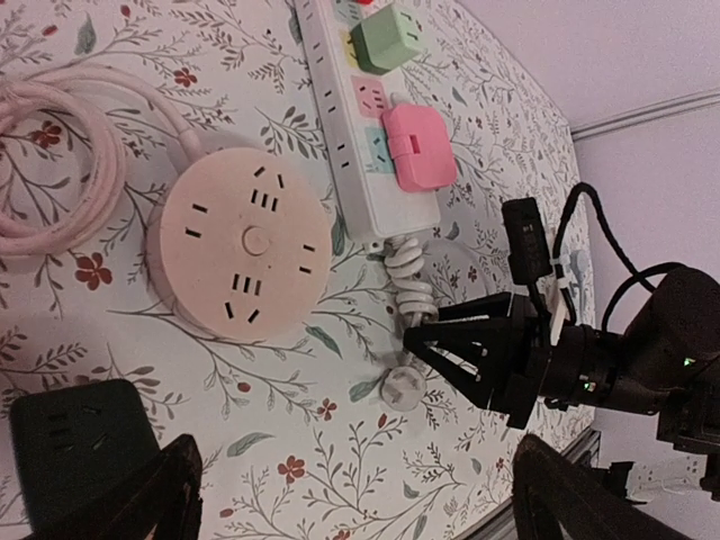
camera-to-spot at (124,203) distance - 172 mm
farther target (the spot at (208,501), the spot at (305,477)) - The spot at (305,477)
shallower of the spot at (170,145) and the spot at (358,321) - The spot at (170,145)
